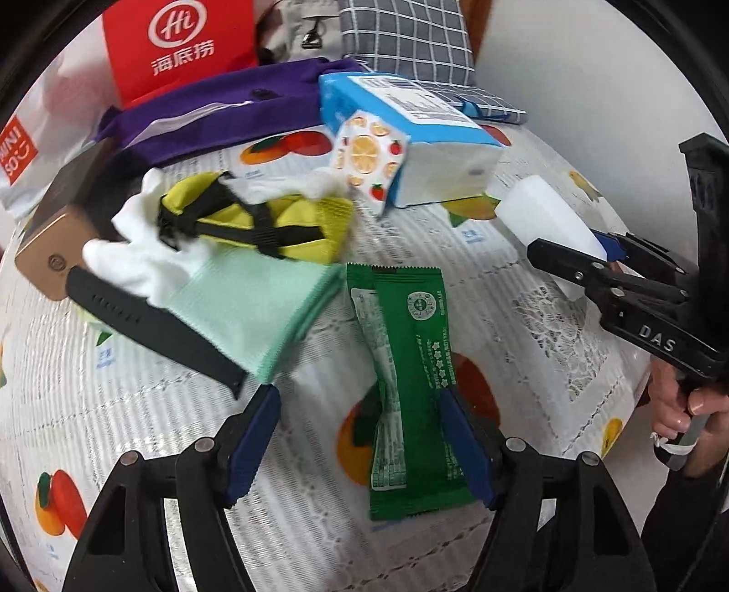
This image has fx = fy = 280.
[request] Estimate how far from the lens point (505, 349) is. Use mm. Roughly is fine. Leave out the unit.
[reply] 142
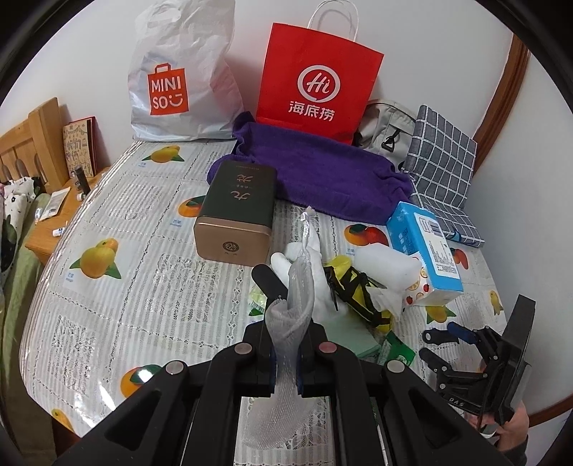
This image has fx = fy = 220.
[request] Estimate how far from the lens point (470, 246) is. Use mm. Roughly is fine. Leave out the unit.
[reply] 409
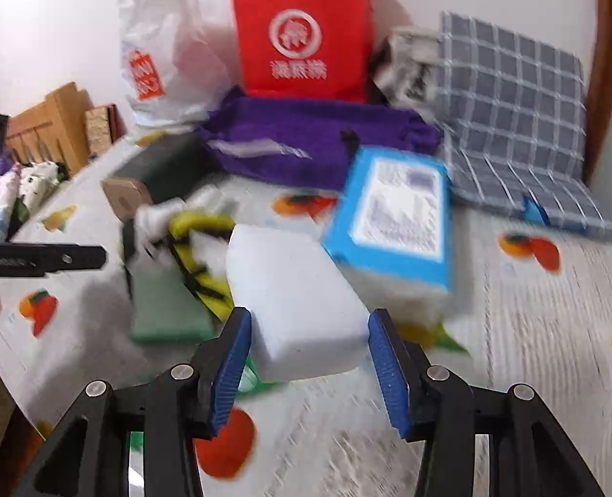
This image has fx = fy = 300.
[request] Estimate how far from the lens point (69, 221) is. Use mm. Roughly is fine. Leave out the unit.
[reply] 340
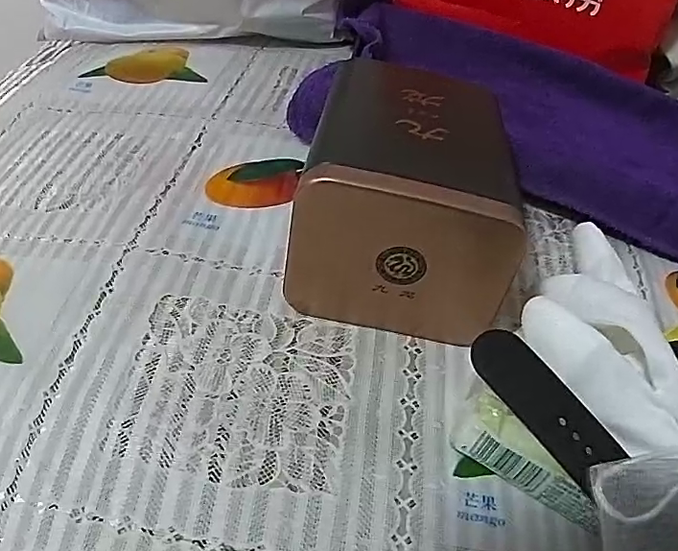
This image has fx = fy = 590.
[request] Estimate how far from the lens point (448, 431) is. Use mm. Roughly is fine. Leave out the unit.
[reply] 198
